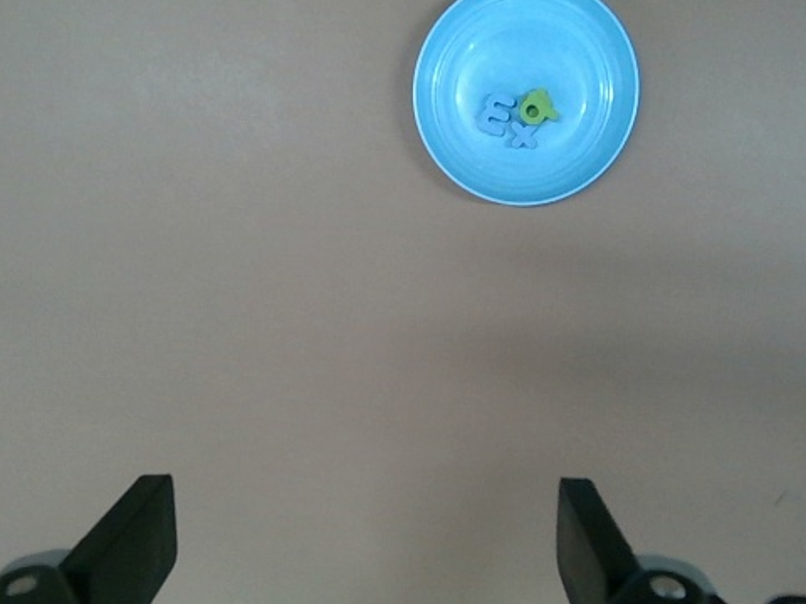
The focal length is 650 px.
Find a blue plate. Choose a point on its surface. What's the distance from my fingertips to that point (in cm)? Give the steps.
Where the fingertips would meet: pixel (365, 514), depth ~ 16.4 cm
Blue plate: pixel (526, 81), depth ~ 59.2 cm
Forward = object depth - fingertip depth = 59.2 - 16.4 = 42.8 cm
Right of the fingertips ~ 11.9 cm
Down from the fingertips ~ -23.3 cm
Total distance = sqrt(forward**2 + right**2 + down**2) = sqrt(42.8**2 + 11.9**2 + (-23.3)**2) = 50.2 cm
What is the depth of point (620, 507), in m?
0.668
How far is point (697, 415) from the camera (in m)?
0.649
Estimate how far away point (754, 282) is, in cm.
62.6
